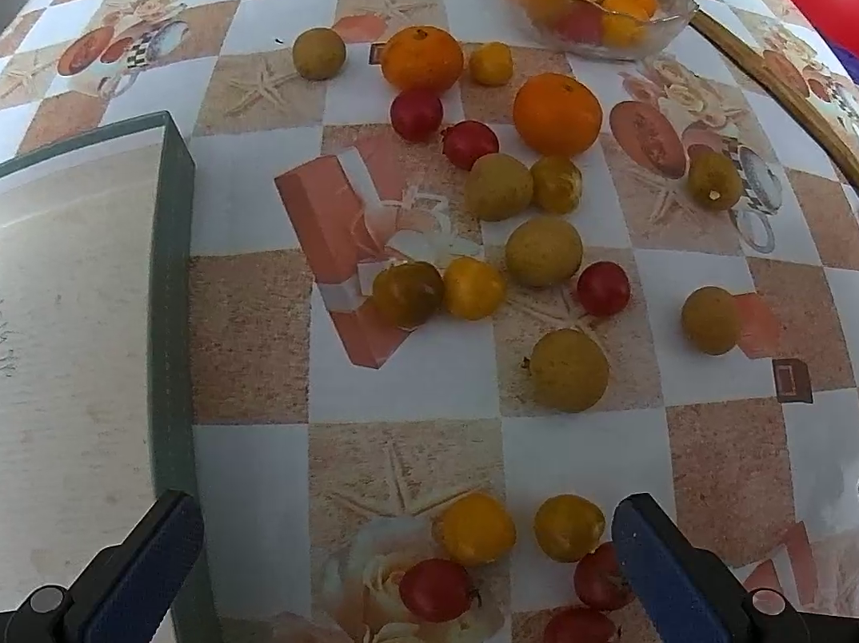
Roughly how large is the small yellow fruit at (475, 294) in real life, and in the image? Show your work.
True span ≈ 2.0 cm
Endpoints: (475, 259), (475, 319)
Span in pixels = 319 − 259 = 60 px
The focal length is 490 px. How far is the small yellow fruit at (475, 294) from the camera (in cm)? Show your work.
Depth = focal length × true span ÷ span in pixels = 490 × 2.0 ÷ 60 = 16.3 cm
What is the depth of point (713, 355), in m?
0.17
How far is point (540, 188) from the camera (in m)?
0.17
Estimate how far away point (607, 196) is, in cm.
19.2
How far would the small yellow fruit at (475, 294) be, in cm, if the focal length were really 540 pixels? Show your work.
Depth = focal length × true span ÷ span in pixels = 540 × 2.0 ÷ 60 = 18.0 cm
